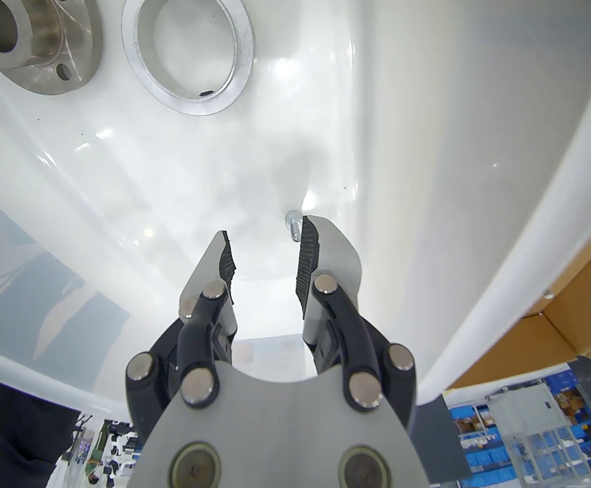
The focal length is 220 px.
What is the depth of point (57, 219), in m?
0.151
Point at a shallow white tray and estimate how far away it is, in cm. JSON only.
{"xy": [415, 185], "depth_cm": 13.4}
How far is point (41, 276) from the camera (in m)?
0.170
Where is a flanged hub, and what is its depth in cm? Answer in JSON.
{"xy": [51, 56], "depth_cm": 7.9}
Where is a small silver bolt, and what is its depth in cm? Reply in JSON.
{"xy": [293, 227], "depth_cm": 14.5}
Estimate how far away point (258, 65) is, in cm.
9.5
